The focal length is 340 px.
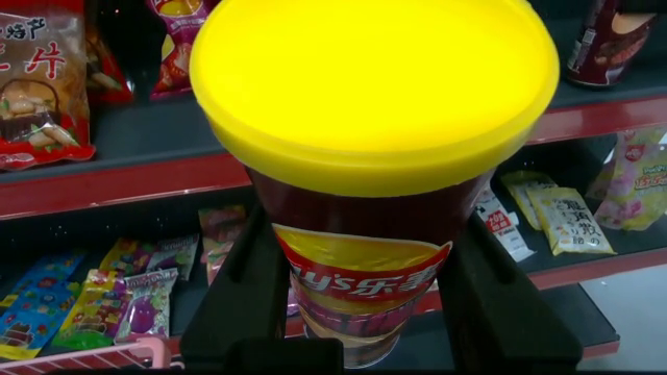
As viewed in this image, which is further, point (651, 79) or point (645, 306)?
point (645, 306)

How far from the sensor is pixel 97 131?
1.391 ft

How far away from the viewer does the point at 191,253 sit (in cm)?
77.7

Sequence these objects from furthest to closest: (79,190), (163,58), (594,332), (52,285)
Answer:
(594,332) → (52,285) → (163,58) → (79,190)

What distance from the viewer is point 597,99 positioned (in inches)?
15.71

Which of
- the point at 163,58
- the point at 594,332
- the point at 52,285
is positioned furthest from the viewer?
the point at 594,332

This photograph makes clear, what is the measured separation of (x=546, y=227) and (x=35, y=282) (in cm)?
115.9

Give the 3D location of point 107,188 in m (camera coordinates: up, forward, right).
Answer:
(0.006, 0.363, -0.247)

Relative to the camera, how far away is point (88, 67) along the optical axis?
0.465 meters

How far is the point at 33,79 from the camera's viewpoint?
380 millimetres

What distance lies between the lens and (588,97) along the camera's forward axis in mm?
400

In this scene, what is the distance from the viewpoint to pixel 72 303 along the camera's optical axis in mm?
702

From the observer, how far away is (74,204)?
0.367 m

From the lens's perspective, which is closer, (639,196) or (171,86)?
(171,86)

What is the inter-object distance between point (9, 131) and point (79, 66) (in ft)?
0.385

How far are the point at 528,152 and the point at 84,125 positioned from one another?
959 mm

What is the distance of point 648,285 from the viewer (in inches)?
47.22

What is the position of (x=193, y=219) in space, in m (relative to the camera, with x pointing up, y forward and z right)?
(-0.064, 0.841, -0.355)

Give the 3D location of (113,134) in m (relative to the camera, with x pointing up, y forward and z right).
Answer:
(0.074, 0.416, -0.277)

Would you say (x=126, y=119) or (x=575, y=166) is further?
(x=575, y=166)

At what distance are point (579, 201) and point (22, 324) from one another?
49.44 inches

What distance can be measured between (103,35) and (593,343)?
4.477 feet

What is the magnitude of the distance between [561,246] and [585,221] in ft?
0.353
